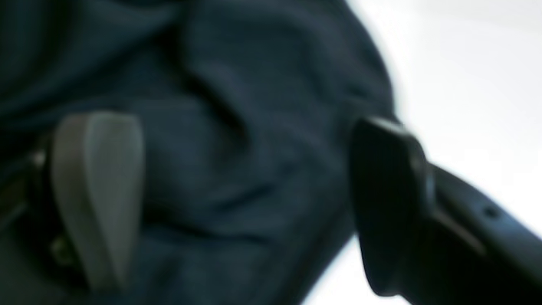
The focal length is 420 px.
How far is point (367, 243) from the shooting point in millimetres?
96

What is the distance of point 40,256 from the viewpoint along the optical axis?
0.249 feet

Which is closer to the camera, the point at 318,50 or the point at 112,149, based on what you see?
the point at 112,149

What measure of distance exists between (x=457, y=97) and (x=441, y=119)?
2.3cm

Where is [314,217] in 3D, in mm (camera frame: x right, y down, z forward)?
(18, 28, 179)

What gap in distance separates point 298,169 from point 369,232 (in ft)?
0.288

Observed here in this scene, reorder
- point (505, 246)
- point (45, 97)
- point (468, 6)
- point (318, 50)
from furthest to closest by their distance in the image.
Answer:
point (468, 6)
point (318, 50)
point (45, 97)
point (505, 246)

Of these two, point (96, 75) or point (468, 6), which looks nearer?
point (96, 75)

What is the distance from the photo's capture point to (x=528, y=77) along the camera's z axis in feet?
0.962

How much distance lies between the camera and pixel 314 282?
0.565 ft

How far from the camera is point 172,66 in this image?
6.66 inches

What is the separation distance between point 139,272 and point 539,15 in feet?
1.084

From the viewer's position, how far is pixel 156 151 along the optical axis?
0.503 feet

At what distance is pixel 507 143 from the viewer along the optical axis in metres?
0.262

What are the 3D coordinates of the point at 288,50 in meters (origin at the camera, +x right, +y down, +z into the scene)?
(0.008, -0.047, 0.199)

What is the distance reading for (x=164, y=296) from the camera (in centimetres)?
14.3

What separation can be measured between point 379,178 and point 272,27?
0.412ft

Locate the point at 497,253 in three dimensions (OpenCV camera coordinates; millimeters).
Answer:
(34, 15, 65)

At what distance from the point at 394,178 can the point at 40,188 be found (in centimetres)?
6.7

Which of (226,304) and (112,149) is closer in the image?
(112,149)

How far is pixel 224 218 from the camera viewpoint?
0.160 m

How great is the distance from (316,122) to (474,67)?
0.130 m

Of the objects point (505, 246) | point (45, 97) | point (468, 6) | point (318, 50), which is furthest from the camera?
point (468, 6)
